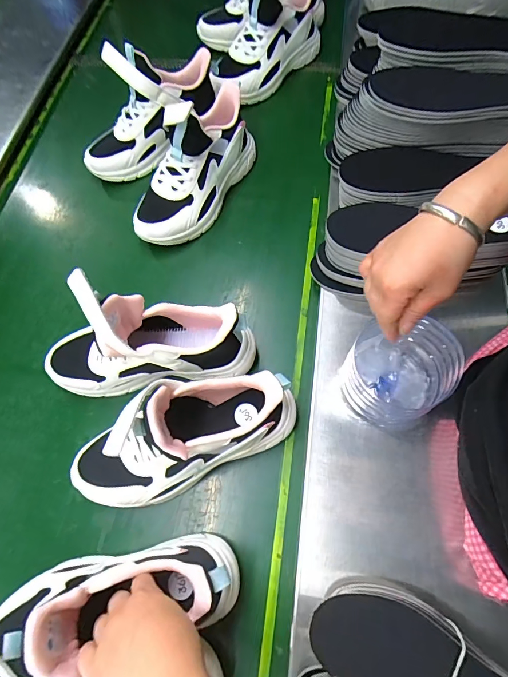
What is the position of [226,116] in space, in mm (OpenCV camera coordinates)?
(-43, -340, 568)

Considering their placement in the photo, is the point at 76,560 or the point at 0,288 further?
the point at 0,288

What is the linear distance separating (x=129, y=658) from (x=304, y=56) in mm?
919

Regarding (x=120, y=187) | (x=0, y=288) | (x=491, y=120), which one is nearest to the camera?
(x=491, y=120)

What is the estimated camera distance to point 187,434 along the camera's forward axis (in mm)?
424

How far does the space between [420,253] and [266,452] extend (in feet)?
0.927

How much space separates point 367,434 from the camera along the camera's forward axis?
0.417 metres

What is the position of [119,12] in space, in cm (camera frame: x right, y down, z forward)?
(-34.6, -84.3, 95.7)

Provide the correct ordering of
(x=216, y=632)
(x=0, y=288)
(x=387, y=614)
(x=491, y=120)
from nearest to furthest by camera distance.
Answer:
(x=387, y=614) → (x=216, y=632) → (x=491, y=120) → (x=0, y=288)

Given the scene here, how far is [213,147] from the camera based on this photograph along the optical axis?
545 millimetres

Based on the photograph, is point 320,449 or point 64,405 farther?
point 64,405

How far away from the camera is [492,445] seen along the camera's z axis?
0.273 m

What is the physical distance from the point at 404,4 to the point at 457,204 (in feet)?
2.128

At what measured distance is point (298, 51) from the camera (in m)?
0.706

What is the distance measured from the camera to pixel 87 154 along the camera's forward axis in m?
0.603

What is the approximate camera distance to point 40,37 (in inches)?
31.90

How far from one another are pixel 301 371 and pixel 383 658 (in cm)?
28.3

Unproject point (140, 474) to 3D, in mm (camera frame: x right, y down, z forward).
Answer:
(-120, 145, 393)

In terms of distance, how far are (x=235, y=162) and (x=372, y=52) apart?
294 mm

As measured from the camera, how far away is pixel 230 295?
53.7 cm

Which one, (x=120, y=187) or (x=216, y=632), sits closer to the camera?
(x=216, y=632)

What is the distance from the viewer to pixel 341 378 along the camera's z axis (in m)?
0.439

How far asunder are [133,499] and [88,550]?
8.0cm
